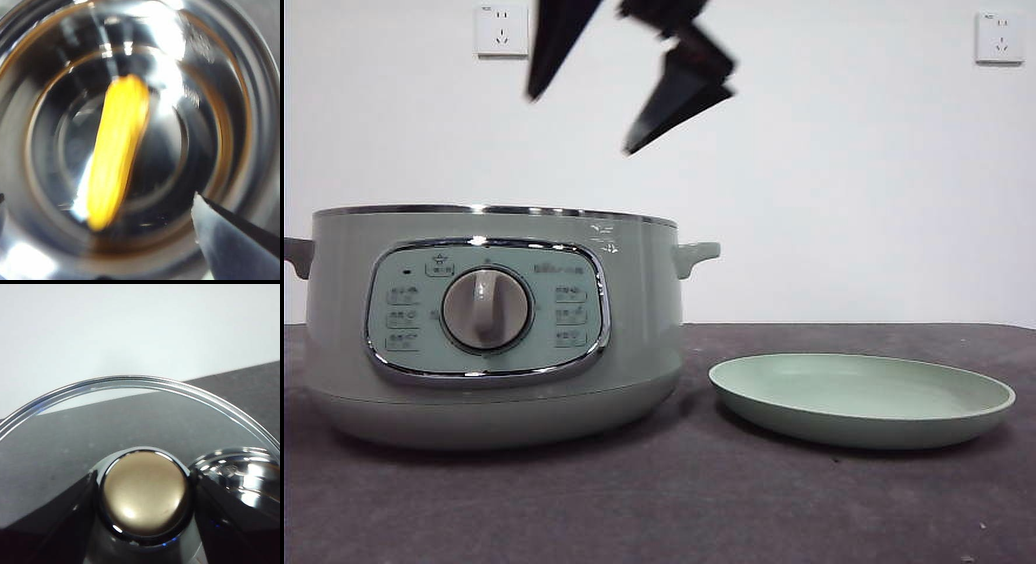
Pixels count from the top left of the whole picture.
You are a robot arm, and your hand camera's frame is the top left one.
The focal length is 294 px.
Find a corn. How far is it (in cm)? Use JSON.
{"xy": [118, 148], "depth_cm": 24.7}
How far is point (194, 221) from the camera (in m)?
0.131
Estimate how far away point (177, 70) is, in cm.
28.4
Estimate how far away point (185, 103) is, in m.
0.298
